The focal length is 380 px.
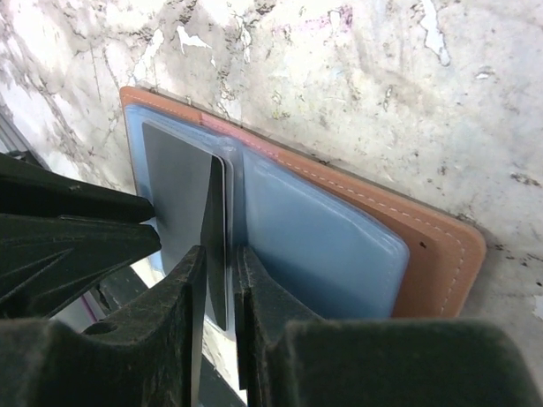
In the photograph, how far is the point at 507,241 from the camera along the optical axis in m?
0.082

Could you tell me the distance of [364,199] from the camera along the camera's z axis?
0.102 metres

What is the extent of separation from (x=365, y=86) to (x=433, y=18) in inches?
0.79

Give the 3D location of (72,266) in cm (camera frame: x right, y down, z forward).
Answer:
(-8.6, 2.7, 15.8)

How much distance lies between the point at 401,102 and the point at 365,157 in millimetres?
17

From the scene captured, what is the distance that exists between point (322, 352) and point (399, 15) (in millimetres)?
76

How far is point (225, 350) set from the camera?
0.201 m

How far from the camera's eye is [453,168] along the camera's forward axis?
0.280 feet

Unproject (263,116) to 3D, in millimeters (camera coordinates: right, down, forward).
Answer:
(-3, -28, 122)

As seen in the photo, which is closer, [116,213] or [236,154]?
[236,154]

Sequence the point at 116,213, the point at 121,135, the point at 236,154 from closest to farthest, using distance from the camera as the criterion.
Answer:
1. the point at 236,154
2. the point at 116,213
3. the point at 121,135

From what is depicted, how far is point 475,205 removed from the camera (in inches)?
3.33

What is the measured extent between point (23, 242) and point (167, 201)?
0.060 meters

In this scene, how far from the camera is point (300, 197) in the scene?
11.4 cm

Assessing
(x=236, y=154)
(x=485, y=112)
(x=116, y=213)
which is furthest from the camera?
(x=116, y=213)

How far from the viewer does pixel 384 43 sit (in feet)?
0.286

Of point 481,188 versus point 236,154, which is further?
point 236,154

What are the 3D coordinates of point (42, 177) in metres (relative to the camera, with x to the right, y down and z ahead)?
(-0.098, -0.011, 0.155)

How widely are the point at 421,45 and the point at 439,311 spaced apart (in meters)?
0.062

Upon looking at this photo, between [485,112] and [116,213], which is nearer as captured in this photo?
[485,112]

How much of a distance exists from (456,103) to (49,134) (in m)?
0.350

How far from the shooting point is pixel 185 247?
17.3 cm

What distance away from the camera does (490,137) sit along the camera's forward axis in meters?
0.078
